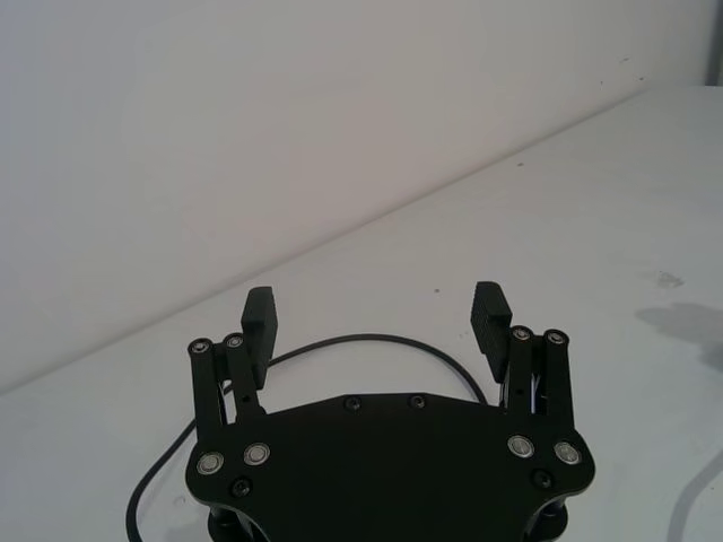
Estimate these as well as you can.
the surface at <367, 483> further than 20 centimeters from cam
No
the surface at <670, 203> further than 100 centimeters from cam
No
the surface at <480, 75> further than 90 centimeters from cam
No
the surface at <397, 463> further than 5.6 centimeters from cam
Yes
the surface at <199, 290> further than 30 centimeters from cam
Yes
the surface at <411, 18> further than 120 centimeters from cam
No
